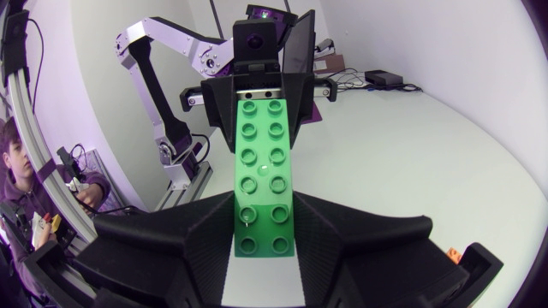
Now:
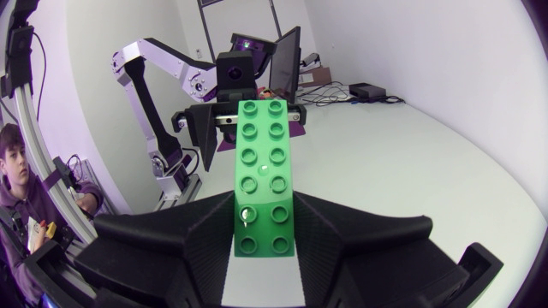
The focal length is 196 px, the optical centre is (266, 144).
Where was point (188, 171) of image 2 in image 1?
[198, 158]
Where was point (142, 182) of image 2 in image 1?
[152, 170]
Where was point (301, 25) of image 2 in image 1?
[315, 9]
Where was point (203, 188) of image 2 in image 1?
[214, 177]
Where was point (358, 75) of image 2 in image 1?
[373, 62]
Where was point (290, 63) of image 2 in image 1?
[305, 48]
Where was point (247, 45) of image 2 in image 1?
[265, 16]
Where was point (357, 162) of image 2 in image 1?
[377, 151]
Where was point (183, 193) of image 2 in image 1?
[192, 182]
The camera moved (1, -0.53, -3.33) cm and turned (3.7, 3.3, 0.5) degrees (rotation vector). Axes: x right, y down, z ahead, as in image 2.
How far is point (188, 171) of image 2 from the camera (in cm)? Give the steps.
In image 1: (198, 158)
Lens distortion: small
With the camera's turn undone = (198, 158) rotated by (-3.7, -3.3, -0.5) degrees = (185, 172)
Disparity in x = 185 - 188 = -3 px, too small to triangulate
Estimated depth ≈ 65.4 cm
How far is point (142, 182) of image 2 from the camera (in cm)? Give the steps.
In image 1: (152, 170)
Lens distortion: too large to triangulate
Estimated depth ≈ 132.0 cm
